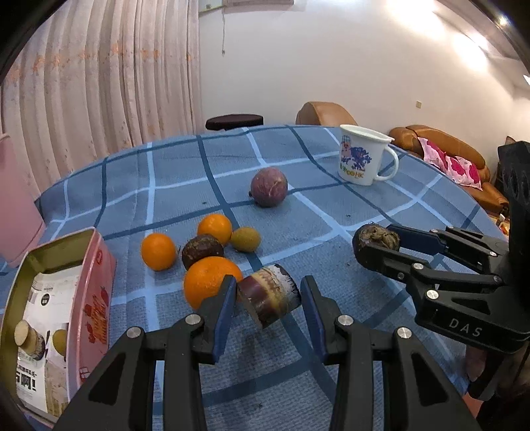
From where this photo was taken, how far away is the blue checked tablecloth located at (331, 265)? 19.2 cm
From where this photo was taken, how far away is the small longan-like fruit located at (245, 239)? 19.5 cm
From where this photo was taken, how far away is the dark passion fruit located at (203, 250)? 16.1 cm
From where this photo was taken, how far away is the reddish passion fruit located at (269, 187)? 24.2 cm
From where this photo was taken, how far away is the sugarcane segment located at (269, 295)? 11.0 cm
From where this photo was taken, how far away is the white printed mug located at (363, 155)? 30.3 cm
